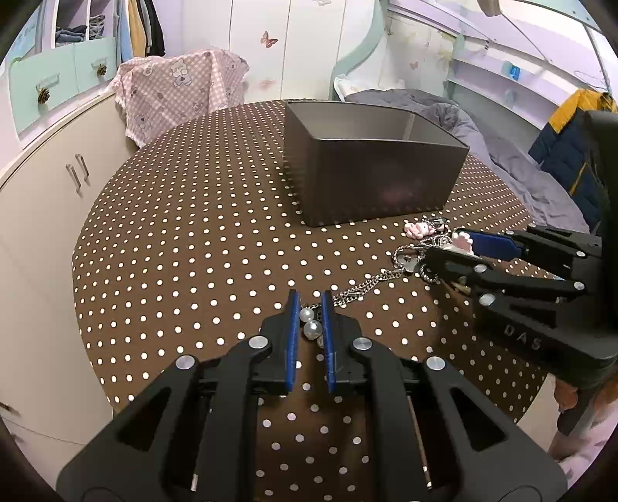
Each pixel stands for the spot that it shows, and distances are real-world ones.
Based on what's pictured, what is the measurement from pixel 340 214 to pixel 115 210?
0.204 m

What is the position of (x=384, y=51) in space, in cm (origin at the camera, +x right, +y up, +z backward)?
(57.9, 145.6, -135.7)

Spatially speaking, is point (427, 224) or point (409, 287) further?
point (427, 224)

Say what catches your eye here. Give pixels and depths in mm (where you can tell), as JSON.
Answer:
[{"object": "brown polka-dot table", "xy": [185, 239], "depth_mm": 152}, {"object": "silver chain", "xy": [362, 288]}, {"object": "grey metal box", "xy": [371, 170], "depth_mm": 149}, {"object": "pink checked cloth", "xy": [173, 93], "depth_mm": 759}]

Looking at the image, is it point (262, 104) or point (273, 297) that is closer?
point (273, 297)

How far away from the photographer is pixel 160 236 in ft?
0.499

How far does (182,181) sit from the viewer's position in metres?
0.203

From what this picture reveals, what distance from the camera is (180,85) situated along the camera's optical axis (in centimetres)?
74.7

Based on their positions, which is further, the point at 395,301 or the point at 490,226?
the point at 490,226

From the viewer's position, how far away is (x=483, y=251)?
0.141 metres

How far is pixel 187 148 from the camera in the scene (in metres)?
0.253

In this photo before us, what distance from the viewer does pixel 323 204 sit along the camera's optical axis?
160 mm

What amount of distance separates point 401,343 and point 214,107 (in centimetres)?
103.7

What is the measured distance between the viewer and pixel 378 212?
0.592 feet

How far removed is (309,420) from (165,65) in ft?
3.822

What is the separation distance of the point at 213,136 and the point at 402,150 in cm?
25.0

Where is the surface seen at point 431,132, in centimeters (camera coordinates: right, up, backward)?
(12.3, 10.7, -20.2)

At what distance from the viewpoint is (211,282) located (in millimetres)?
132
